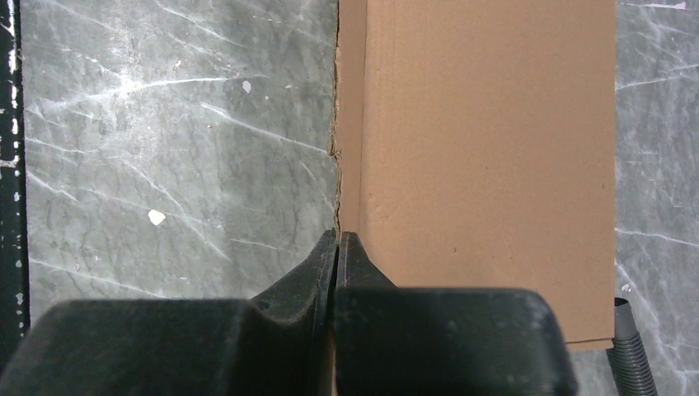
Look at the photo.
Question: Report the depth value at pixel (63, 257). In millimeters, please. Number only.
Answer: 221

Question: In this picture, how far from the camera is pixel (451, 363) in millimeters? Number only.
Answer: 30

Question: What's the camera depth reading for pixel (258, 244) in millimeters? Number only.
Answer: 247

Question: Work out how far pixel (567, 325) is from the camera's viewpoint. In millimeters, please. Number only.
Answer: 225

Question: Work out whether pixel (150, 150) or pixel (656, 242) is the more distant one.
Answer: pixel (656, 242)

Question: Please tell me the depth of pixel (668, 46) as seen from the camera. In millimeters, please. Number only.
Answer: 336

